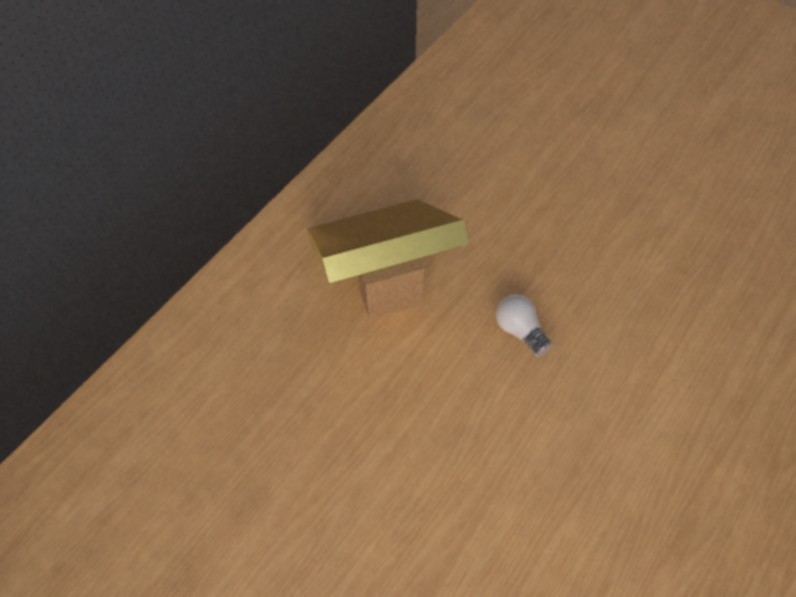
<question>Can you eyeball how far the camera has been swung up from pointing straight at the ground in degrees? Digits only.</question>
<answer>28</answer>
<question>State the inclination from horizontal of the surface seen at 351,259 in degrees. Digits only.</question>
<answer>44</answer>
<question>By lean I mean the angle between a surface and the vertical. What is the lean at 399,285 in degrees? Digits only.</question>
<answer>0</answer>
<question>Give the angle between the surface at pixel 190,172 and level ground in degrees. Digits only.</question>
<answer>90</answer>
